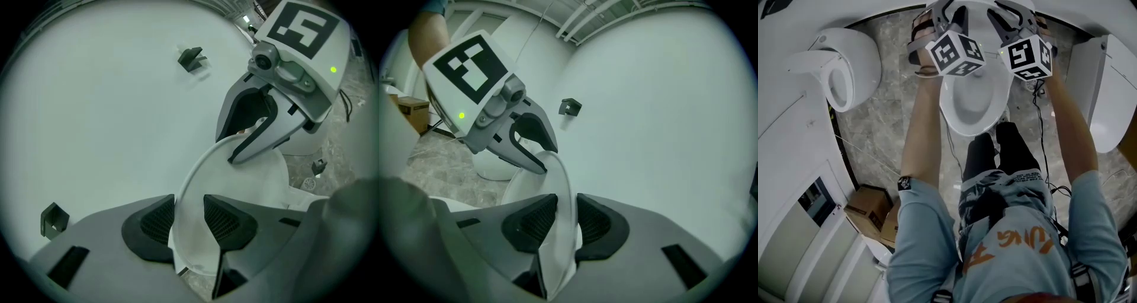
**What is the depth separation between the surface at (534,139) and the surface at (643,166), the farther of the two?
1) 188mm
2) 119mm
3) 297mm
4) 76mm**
4)

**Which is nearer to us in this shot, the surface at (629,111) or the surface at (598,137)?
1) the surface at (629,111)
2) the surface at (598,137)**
1)

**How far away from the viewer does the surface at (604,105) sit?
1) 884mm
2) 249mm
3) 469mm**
3)

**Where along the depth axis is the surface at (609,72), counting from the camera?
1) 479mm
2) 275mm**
1)

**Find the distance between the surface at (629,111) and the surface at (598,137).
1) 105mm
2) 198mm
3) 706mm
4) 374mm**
2)

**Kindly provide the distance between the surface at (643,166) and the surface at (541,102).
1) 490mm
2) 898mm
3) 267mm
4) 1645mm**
4)

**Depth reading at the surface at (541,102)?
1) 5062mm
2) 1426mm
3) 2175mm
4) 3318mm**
2)

